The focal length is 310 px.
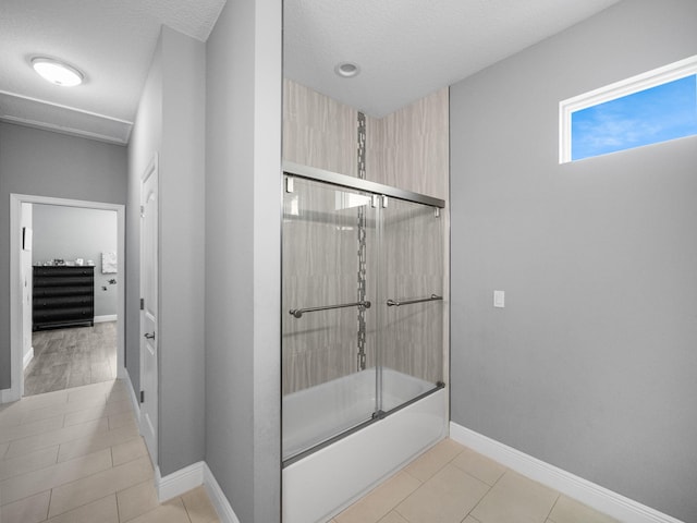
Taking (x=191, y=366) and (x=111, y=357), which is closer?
(x=191, y=366)

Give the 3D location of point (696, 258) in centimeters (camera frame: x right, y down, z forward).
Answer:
(162, -1, 143)

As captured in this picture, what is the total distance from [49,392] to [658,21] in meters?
5.56

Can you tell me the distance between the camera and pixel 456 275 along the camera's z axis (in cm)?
242

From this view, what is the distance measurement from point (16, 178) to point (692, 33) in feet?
16.9

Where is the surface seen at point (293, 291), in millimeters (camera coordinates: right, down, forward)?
(-342, 186, 1920)

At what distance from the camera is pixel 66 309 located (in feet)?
19.8

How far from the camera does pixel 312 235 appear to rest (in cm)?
200

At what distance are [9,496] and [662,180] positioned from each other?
392 centimetres

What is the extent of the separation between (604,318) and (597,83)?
4.33 ft

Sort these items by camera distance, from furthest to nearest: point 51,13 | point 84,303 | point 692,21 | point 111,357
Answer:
point 84,303 → point 111,357 → point 51,13 → point 692,21

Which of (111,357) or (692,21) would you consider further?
(111,357)

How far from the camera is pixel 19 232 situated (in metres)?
3.05

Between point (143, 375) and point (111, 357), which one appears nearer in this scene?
point (143, 375)

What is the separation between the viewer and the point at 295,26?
6.08 ft

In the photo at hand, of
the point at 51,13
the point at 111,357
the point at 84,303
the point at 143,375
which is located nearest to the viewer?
the point at 51,13

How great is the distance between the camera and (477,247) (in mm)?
2287

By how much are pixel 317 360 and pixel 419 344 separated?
828 millimetres

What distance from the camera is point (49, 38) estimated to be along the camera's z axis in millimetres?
1953

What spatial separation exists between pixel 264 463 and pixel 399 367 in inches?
50.2

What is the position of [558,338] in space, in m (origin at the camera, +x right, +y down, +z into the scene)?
(1.28, 0.47, 1.89)

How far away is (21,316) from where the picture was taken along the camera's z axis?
3.12 metres

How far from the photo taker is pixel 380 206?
211 centimetres
